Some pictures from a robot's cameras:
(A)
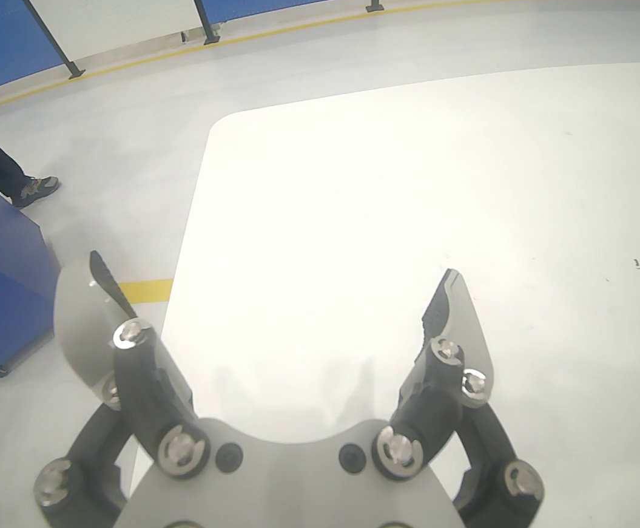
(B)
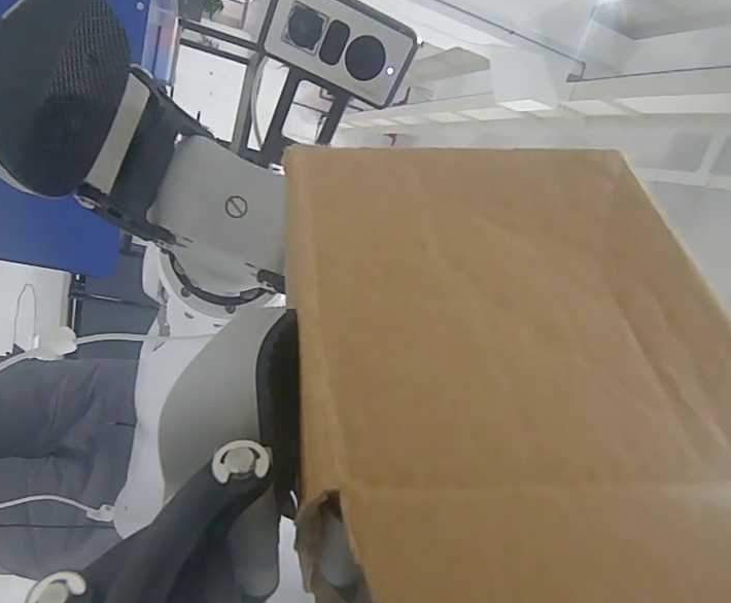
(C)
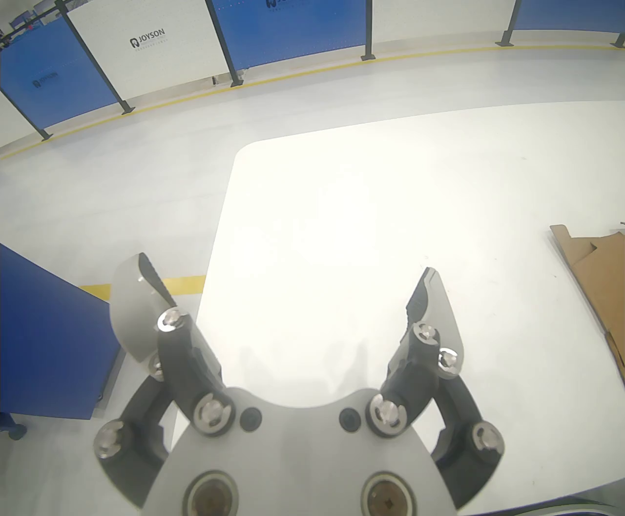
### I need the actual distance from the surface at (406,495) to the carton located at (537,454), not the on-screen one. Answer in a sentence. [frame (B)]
distance from the surface at (406,495) to the carton located at (537,454) is roughly 2.1 cm

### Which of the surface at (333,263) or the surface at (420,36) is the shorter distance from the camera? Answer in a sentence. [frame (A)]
Checking the surface at (333,263) against the surface at (420,36), the one with less depth is the surface at (333,263).

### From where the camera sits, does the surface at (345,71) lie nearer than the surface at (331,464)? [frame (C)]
no

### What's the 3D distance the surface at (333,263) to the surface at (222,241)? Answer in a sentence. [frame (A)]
The distance separating the surface at (333,263) and the surface at (222,241) is roughly 14.6 cm.

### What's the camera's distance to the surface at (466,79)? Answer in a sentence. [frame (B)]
Along the camera's viewing axis, the surface at (466,79) is 677.9 cm out.

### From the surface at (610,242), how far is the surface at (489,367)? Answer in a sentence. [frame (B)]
Measured in 3D, the distance from the surface at (610,242) to the surface at (489,367) is 4.4 cm.

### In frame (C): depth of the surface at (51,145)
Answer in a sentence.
Along the camera's viewing axis, the surface at (51,145) is 283.1 cm out.

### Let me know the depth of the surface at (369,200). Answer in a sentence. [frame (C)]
Looking through the camera, the surface at (369,200) is about 38.3 cm away.

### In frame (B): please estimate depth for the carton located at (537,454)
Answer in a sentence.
Measured from the camera, the carton located at (537,454) is 7.1 cm away.

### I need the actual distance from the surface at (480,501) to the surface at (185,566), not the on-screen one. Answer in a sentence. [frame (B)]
The distance separating the surface at (480,501) and the surface at (185,566) is roughly 4.3 cm.

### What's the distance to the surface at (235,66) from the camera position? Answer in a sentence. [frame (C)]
The estimated depth of the surface at (235,66) from the camera is 242.1 cm.

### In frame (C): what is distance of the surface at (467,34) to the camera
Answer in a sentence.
The surface at (467,34) has a depth from the camera of 215.5 cm.

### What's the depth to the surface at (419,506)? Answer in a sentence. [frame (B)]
The surface at (419,506) has a depth from the camera of 6.4 cm.

